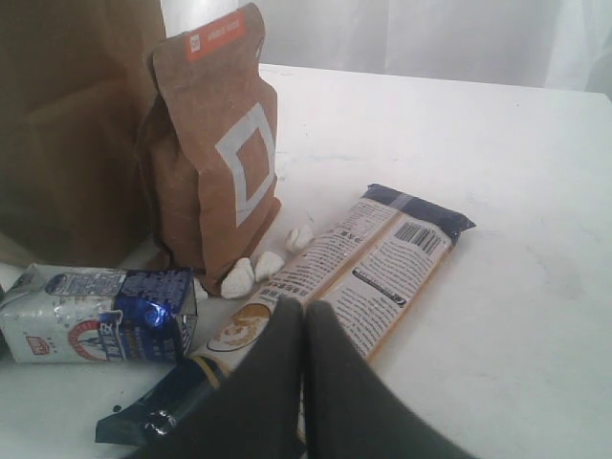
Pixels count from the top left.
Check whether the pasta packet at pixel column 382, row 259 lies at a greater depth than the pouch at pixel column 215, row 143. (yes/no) yes
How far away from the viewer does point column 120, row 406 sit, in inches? Somewhere near 10.9 in.
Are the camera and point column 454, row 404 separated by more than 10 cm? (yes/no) yes
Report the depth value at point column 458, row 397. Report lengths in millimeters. That's 290 mm.
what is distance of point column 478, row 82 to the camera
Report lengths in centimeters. Approximately 72.9 cm.
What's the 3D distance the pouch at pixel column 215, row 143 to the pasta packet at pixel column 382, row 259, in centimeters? Roughly 15.0 cm.
